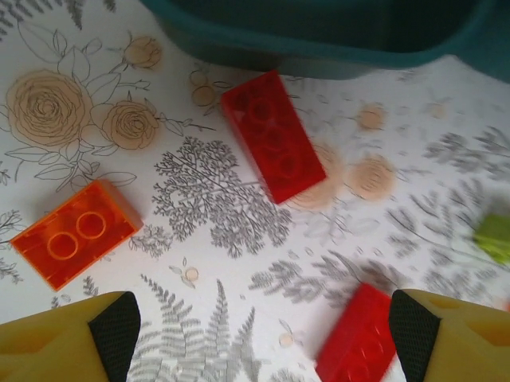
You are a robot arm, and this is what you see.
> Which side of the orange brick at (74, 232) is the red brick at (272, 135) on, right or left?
right
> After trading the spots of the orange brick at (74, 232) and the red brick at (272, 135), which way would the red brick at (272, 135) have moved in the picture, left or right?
left
